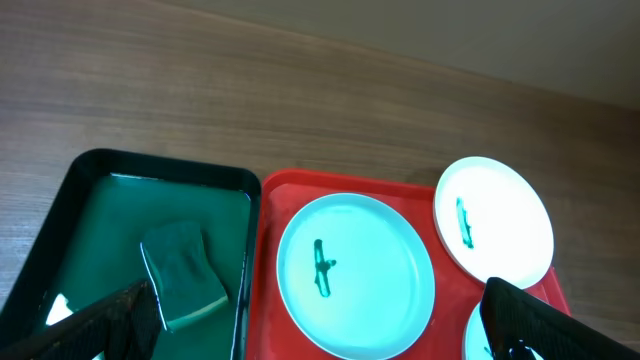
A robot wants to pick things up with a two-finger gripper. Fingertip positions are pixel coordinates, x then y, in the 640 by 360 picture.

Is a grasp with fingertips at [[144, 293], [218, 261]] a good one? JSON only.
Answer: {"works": true}

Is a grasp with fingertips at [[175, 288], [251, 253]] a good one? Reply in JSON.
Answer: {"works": false, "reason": "finger_hits_object"}

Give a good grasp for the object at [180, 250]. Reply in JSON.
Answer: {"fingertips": [[137, 290], [220, 259]]}

